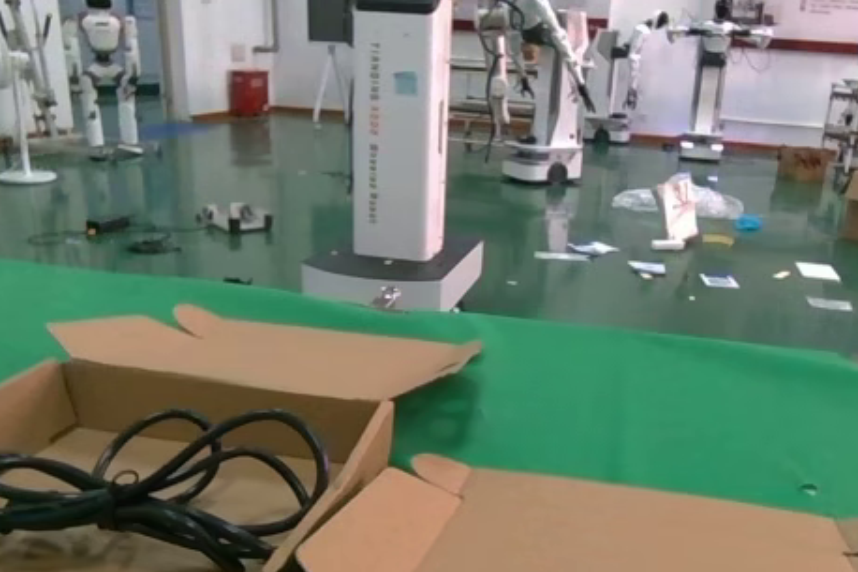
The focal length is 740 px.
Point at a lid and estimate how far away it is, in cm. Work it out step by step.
Location: (259, 355)
Edges: (51, 325), (443, 375)
Size in the image = sqrt((443 - 51)**2 + (375 - 325)**2) = 395 px
True size ~ 31.0 cm
Depth = focal length * true size / size in the image = 740 * 31.0 / 395 = 58.1 cm
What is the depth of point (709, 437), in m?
0.57
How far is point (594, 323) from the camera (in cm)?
306.7
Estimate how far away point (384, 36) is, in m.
2.42
